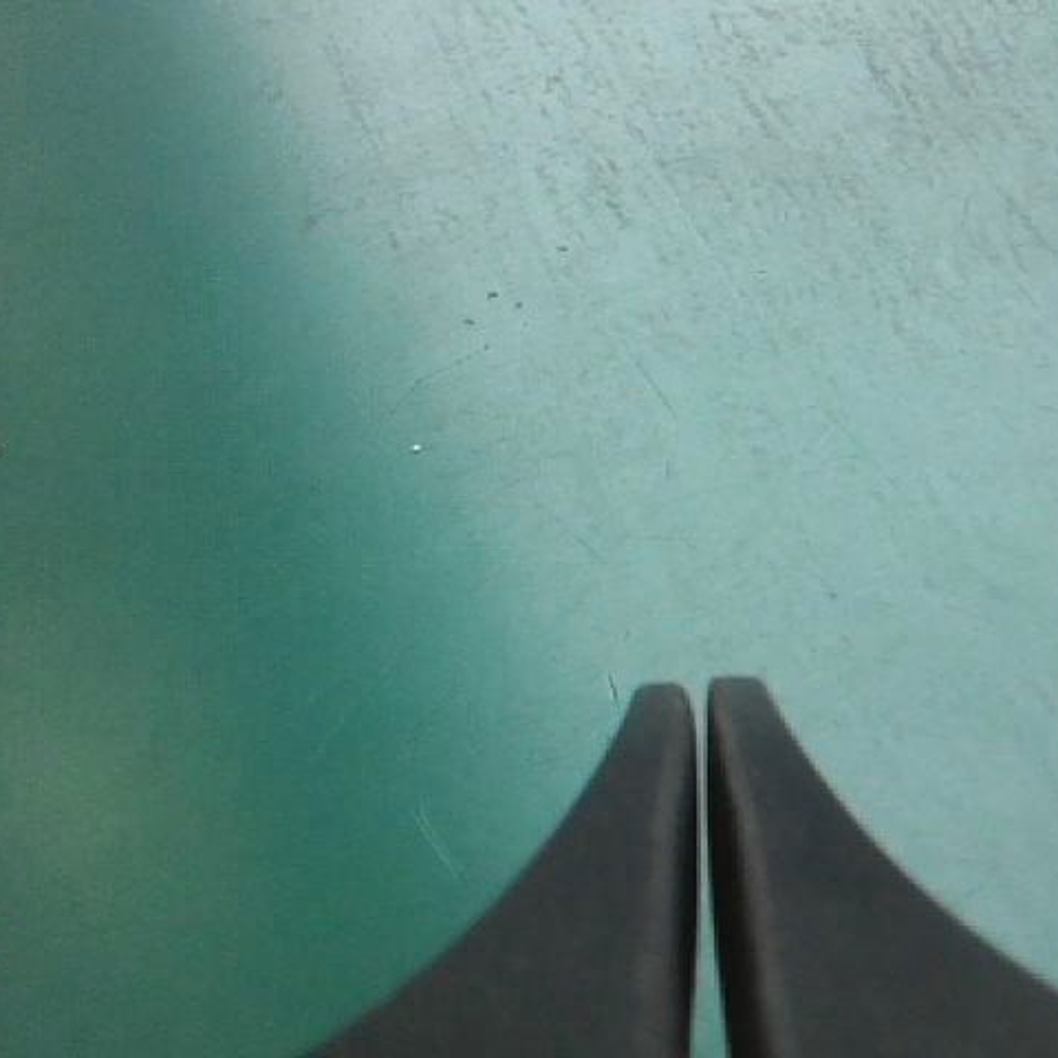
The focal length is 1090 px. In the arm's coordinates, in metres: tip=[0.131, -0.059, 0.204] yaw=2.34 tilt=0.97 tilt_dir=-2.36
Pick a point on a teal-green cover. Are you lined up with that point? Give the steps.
Teal-green cover: pixel (873, 331)
Where the gripper would land if lowered straight down: (718, 998)
Offset right in the picture ≈ 0.058 m
Offset up in the picture ≈ 0.190 m
Picture right, in the arm's axes = (cos(yaw), sin(yaw)) = (cos(2.34), sin(2.34)) = (-0.696, 0.718)
Picture up, in the arm's axes = (-sin(yaw), cos(yaw)) = (-0.718, -0.696)
Move = offset right × picture right + offset up × picture up = 0.058 × (-0.696, 0.718) + 0.190 × (-0.718, -0.696) = (-0.177, -0.091) m
Goal = tip + move = (0.131, -0.059) + (-0.177, -0.091) = (-0.046, -0.150) m
Distance to move = √((-0.177)² + (-0.091)²) = 0.199 m
Lined up (within 0.02 m)? 0.199 ≥ 0.02, so no
